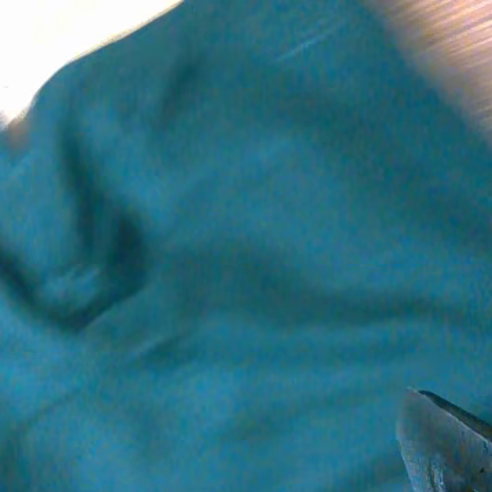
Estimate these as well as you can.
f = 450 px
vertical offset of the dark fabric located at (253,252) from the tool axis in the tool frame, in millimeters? 41 mm down
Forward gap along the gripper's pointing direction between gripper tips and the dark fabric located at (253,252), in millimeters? 166 mm
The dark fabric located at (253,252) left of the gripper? no
